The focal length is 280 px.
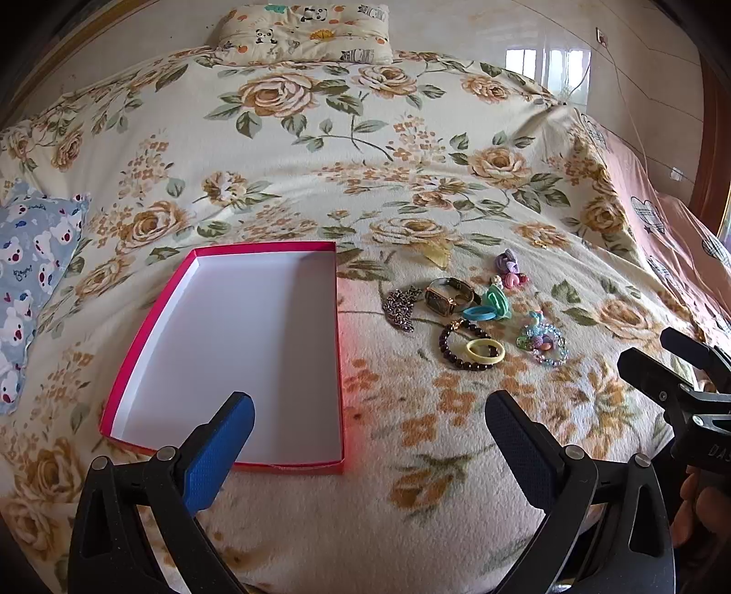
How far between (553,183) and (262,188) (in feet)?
2.410

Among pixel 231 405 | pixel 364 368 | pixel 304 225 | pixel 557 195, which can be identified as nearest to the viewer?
pixel 231 405

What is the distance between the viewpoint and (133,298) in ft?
1.033

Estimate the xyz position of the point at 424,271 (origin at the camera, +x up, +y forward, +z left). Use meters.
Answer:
(0.055, 0.367, -0.072)

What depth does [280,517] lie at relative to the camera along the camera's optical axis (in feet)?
0.492

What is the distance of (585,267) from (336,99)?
24.00 inches

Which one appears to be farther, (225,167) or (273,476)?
(225,167)

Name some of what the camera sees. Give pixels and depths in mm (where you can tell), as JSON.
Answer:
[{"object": "panda pillow", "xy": [305, 32]}, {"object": "dark chain", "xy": [400, 307]}, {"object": "pink quilt", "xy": [675, 255]}, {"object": "teal flower", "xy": [499, 303], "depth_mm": 288}, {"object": "watch", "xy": [450, 297]}, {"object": "yellow ring band", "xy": [485, 350]}]

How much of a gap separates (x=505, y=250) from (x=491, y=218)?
0.460ft

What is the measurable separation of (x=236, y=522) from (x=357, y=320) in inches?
8.88

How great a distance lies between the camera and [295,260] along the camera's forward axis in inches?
14.63

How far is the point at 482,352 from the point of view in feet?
0.849

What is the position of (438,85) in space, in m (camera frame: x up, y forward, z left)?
(0.579, 0.530, -0.174)

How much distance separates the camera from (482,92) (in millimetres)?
552

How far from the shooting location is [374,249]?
1.331ft

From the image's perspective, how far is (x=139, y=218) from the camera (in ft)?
1.408

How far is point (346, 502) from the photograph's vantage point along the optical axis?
0.159 m

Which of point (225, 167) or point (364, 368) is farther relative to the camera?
point (225, 167)
